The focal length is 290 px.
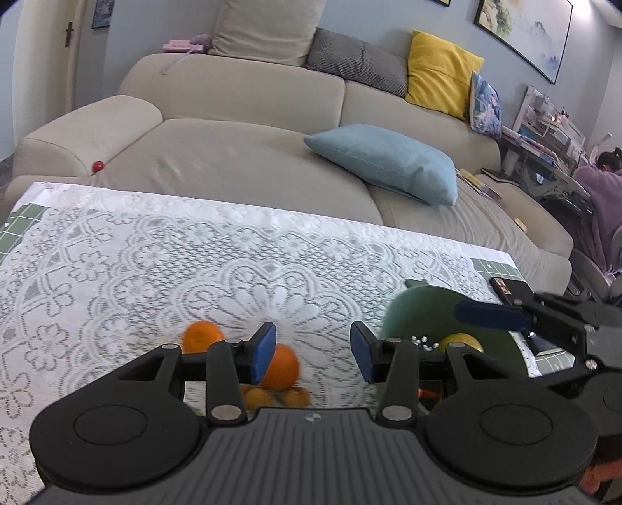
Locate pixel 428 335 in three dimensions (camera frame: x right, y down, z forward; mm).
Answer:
(159, 104, 364)

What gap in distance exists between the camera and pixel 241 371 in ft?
0.34

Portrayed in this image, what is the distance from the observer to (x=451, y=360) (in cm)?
8.3

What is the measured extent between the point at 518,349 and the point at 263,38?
1.37m

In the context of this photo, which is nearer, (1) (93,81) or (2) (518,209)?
(2) (518,209)

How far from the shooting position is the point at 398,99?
3.877ft

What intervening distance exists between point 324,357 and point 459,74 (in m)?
1.54

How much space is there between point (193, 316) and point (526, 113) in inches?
82.86

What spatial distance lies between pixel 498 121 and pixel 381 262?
1418 mm

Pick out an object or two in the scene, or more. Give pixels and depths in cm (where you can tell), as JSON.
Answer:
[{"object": "green plate", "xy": [424, 310], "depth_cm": 34.4}, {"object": "small red ball", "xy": [96, 166], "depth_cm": 56.6}, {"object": "lace-covered table", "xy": [155, 264]}, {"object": "yellow fruit", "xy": [463, 339]}, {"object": "blue pillow", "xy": [388, 159], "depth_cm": 74.6}, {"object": "beige sofa", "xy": [233, 147], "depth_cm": 75.1}]

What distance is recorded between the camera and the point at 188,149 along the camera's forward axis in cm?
69.2

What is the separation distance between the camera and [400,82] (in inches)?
45.50

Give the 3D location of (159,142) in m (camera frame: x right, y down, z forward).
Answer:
(-0.446, -0.341, 0.714)

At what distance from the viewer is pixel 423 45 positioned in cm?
107.1

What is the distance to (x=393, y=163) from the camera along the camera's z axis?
2.438ft

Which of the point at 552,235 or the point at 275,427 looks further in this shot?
the point at 552,235

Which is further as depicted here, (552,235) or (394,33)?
(394,33)

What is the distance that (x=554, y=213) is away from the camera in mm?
1230
